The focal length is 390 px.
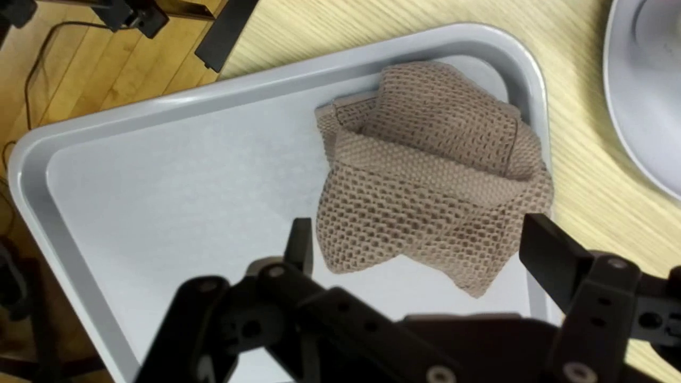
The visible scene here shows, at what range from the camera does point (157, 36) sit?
98.6 cm

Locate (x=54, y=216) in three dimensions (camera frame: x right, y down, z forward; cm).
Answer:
(-24.7, 2.5, 33.1)

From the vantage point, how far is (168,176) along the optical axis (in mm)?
313

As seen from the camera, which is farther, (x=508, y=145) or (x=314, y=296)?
(x=508, y=145)

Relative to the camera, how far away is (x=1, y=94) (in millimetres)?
1069

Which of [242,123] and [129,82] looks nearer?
[242,123]

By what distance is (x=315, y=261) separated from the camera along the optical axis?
329mm

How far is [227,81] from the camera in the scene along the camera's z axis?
10.53 inches

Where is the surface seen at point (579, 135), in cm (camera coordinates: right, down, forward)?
(16.9, -3.7, 27.9)

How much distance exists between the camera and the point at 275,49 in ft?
0.900

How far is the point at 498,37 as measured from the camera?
24.4 cm

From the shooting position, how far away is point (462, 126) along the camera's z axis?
0.218m

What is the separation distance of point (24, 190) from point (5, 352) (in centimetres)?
149.4

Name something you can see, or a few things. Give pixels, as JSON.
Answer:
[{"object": "crumpled brown mesh cloth", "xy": [436, 169]}]

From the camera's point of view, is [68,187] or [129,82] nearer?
[68,187]

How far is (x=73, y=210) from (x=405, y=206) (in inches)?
11.56

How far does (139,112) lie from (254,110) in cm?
8.1

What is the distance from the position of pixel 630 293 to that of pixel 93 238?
0.380m
